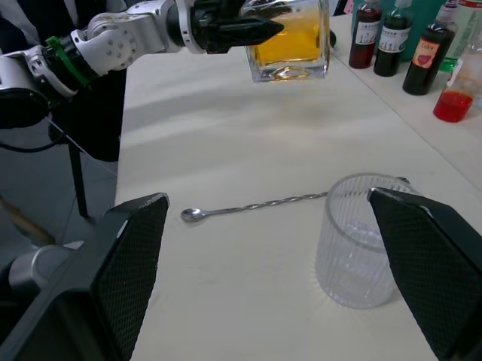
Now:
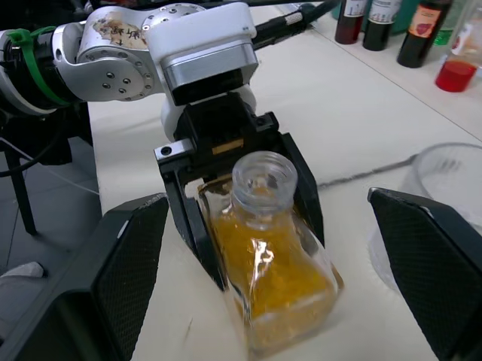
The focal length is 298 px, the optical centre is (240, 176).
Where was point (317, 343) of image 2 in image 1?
[251, 323]
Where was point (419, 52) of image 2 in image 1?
[423, 80]
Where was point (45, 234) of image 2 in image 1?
[95, 218]
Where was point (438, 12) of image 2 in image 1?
[437, 45]
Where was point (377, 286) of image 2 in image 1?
[314, 288]
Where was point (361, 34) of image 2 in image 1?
[374, 59]
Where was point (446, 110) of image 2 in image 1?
[435, 139]
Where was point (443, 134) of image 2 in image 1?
[424, 163]
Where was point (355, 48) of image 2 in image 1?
[366, 73]
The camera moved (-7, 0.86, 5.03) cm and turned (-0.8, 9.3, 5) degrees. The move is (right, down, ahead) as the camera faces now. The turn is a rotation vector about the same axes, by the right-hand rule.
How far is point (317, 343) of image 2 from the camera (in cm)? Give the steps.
Match in image 1: (251, 323)
Lens distortion: small
Without the rotation = (251, 323) rotated by (0.8, -9.3, -5) degrees = (215, 319)
Shift in x = 215 − 317 = -102 px
Pixels from centre = 215 − 240 = -25 px
Depth = (focal length × move right − pixels from centre × move ahead) / shift = (298 × (-7) − (-25) × 5.03) / (-102) = (-2086 − (-125.75)) / (-102) = -1960.25 / (-102) = 19.2 cm
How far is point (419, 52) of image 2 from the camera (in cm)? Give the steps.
Match in image 1: (423, 80)
Lens distortion: small
Without the rotation = (423, 80) rotated by (0.8, -9.3, -5) degrees = (354, 71)
Shift in x = 354 − 419 = -65 px
Pixels from centre = 354 − 240 = 114 px
Depth = (focal length × move right − pixels from centre × move ahead) / shift = (298 × (-7) − 114 × 5.03) / (-65) = (-2086 − 573.42) / (-65) = -2659.42 / (-65) = 40.9 cm
